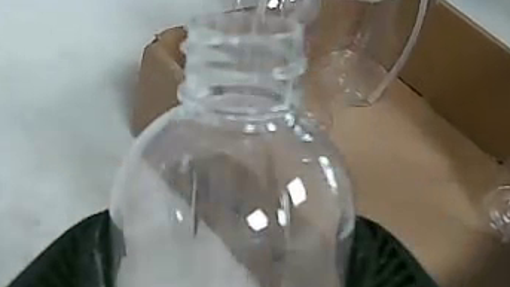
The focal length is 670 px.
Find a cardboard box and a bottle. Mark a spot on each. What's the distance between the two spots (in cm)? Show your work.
Cardboard box: pixel (427, 152), depth: about 32.5 cm
Bottle: pixel (232, 208), depth: about 12.2 cm
Offset across the image: about 9.3 cm
Depth offset = 32.5 - 12.2 = 20.3 cm
Distance = sqrt(offset across the image^2 + depth offset^2) = sqrt(9.3^2 + 20.3^2) = 22.3 cm
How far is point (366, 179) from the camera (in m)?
0.304
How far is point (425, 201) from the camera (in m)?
0.304
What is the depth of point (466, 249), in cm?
29.1
